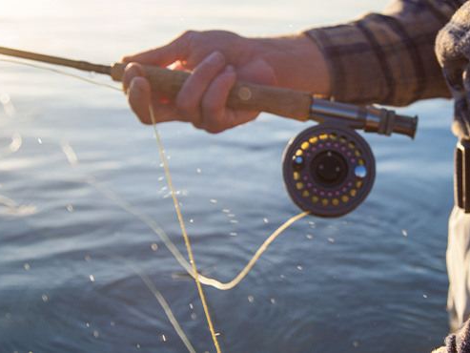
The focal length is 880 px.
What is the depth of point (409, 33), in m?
0.820
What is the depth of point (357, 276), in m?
1.111
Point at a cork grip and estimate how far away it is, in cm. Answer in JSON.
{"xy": [236, 93], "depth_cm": 80.7}
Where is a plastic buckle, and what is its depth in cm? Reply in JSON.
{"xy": [464, 175], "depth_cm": 63.3}
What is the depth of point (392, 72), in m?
0.840
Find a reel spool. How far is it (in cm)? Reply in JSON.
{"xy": [328, 170], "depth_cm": 81.4}
